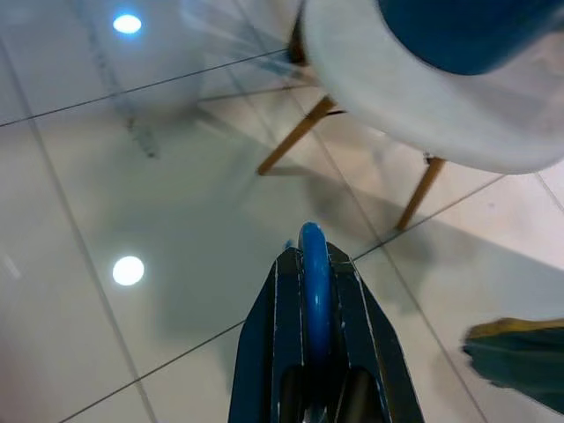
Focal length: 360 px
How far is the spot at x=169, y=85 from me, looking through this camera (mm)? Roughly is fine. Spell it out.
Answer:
Eight hundred fifty-four millimetres
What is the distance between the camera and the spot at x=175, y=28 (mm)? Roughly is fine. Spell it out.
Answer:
Nine hundred two millimetres
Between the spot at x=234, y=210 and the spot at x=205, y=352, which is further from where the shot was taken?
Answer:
The spot at x=234, y=210
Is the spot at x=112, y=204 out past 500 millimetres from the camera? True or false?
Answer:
True
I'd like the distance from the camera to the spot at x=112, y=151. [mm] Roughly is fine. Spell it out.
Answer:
Seven hundred ninety-seven millimetres
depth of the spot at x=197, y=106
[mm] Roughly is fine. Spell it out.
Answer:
Eight hundred fifty-four millimetres
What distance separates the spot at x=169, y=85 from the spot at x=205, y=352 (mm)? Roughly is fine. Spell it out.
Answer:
Six hundred eleven millimetres
